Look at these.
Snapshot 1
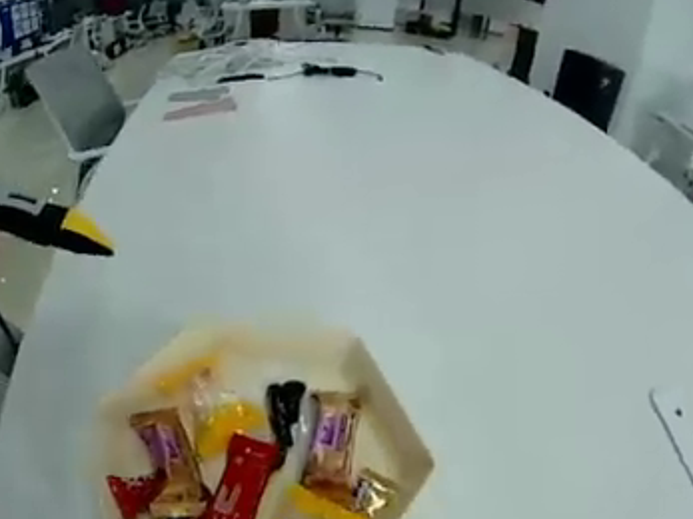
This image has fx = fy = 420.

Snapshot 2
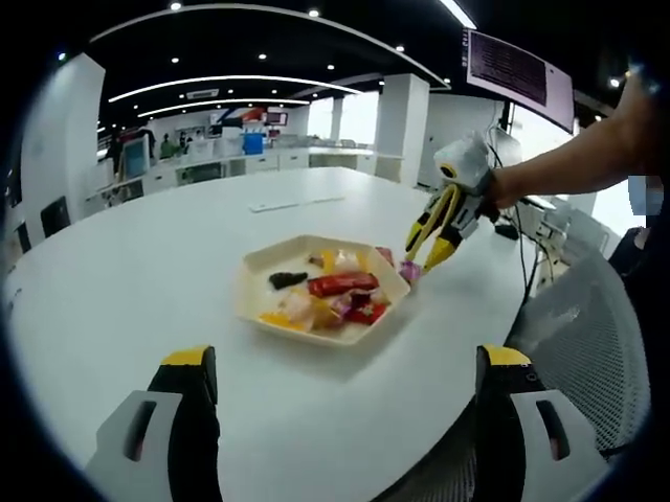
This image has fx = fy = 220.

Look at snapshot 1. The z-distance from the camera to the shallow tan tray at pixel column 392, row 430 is 0.25m.
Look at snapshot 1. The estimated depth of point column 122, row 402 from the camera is 0.24m.
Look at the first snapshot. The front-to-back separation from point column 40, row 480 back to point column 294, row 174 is 0.35m.
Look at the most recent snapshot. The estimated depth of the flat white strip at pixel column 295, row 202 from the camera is 0.62m.
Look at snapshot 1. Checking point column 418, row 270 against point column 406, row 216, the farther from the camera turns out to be point column 406, row 216.
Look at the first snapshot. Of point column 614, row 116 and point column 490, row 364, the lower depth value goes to point column 490, row 364.
